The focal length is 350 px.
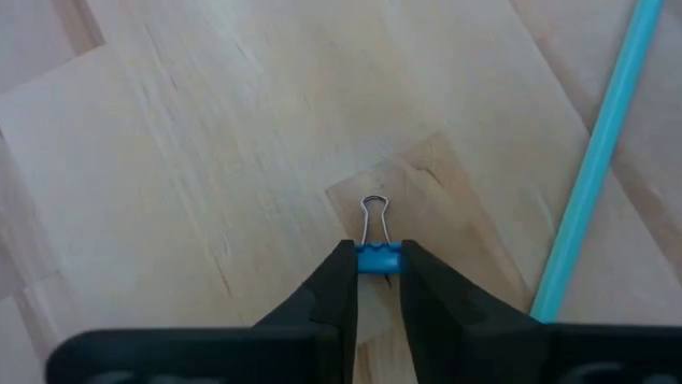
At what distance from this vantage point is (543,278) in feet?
0.348

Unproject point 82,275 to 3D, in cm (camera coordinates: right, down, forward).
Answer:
(-8.2, 2.6, 10.9)

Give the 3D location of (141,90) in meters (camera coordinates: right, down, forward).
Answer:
(-0.066, -0.033, 0.115)

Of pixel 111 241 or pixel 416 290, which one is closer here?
pixel 416 290

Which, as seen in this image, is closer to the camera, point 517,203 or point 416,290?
point 416,290

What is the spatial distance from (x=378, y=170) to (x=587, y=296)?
0.078 metres

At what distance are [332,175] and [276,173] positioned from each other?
1.8 cm

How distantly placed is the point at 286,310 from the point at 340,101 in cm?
7.3

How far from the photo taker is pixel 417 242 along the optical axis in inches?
4.34

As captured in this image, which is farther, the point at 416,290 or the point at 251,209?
the point at 251,209

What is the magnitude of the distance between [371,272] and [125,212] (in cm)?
8.0

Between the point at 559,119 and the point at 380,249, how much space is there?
74 mm

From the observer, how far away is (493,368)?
0.156ft

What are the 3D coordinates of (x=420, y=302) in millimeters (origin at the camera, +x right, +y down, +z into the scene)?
(18, 25, 78)

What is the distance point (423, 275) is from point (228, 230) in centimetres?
6.3

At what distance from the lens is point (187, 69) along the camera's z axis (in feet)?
0.379

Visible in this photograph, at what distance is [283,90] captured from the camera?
0.115 meters

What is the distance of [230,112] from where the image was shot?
0.114 m

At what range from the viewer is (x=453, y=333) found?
0.198ft

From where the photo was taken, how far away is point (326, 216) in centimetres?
11.1

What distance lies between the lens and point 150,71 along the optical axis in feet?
0.379
